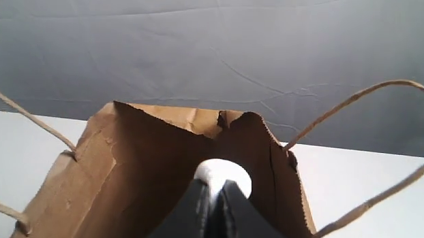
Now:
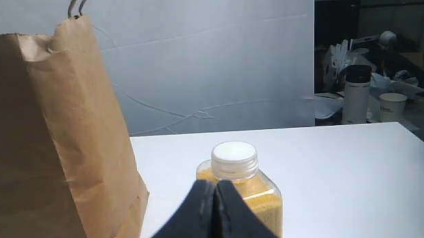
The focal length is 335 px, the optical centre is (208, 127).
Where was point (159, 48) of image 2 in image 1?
[271, 14]
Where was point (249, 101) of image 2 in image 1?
[367, 87]
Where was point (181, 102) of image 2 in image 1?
[283, 77]
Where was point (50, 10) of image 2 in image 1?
out of view
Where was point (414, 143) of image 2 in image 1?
out of view
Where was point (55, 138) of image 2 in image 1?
out of view
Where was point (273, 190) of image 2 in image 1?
out of view
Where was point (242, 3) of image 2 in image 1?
out of view
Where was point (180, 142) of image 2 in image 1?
hidden
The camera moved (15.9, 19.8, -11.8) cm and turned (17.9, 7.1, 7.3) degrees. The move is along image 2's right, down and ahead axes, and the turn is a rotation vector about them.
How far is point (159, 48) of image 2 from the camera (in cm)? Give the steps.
Match in image 1: (271, 14)
Lens distortion: small
With the camera's turn undone = (271, 14) rotated by (-17.9, -7.1, -7.3) degrees = (219, 119)
Disparity in y = 119 - 48 = 71 px
Pixels from centre = 119 - 127 = -8 px
Depth = (focal length * move down - pixels from centre * move ahead) / disparity = (335 * 19.8 - (-8) * (-11.8)) / 71 = (6633 - 94.4) / 71 = 6538.6 / 71 = 92.1 cm
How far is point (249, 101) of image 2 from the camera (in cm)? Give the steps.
Match in image 1: (367, 87)
Lens distortion: small
With the camera's turn undone = (367, 87) rotated by (-17.9, -7.1, -7.3) degrees = (320, 175)
Disparity in y = 175 - 101 = 74 px
Pixels from centre = 175 - 127 = 48 px
Depth = (focal length * move down - pixels from centre * move ahead) / disparity = (335 * 19.8 - 48 * (-11.8)) / 74 = (6633 - (-566.4)) / 74 = 7199.4 / 74 = 97.3 cm
